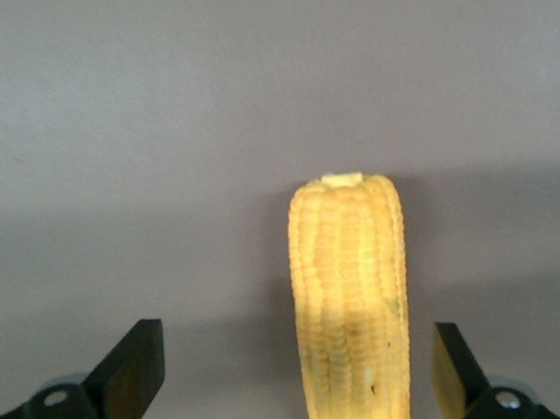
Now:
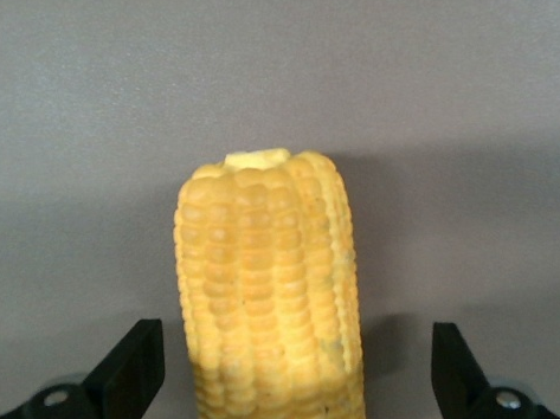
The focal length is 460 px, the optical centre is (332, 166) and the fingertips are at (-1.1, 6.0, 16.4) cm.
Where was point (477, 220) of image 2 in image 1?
[487, 223]
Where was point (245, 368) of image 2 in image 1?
[339, 313]
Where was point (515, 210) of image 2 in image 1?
[515, 216]
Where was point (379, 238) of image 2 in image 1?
[417, 234]
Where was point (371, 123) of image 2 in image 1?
[414, 154]
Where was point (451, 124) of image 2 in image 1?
[470, 155]
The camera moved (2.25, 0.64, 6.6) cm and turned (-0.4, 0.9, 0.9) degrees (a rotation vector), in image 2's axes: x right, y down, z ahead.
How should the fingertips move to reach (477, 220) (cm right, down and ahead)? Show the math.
In image 1: (487, 223)
Lens distortion: small
Without the rotation = (487, 223) rotated by (0.4, -0.9, -0.9) degrees = (480, 217)
Shift in x = 480 - 477 = 3 px, too small to triangulate
Estimated depth ~ 15.6 cm
Right of the camera = (x - centre x) * depth / focal length = (477 - 332) * 15.6 / 460 = 4.9 cm
Down from the camera = (y - centre y) * depth / focal length = (220 - 166) * 15.6 / 460 = 1.8 cm
Offset = (right, down, depth) - fingertips = (4.9, 1.8, 15.6) - (-1.1, 6.0, 16.4) = (6.0, -4.2, -0.8) cm
Between the fingers? no
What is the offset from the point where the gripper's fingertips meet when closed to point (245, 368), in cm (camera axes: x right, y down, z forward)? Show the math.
In image 1: (339, 313)
Lens distortion: small
Without the rotation = (339, 313) rotated by (0.4, -0.9, -0.9) degrees = (334, 309)
Shift in x = 334 - 245 = 89 px
Pixels from centre = 334 - 332 = 2 px
Depth = (focal length * move right - pixels from centre * move ahead) / shift = (460 * 2.25 - 2 * 6.6) / 89 = (1035 - 13.2) / 89 = 1021.8 / 89 = 11.5 cm
Right of the camera = (x - centre x) * depth / focal length = (245 - 332) * 11.5 / 460 = -2.2 cm
Down from the camera = (y - centre y) * depth / focal length = (368 - 166) * 11.5 / 460 = 5.0 cm
Offset = (right, down, depth) - fingertips = (-2.2, 5.0, 11.5) - (-1.1, 6.0, 16.4) = (-1.1, -1.0, -4.9) cm
Between the fingers? maybe
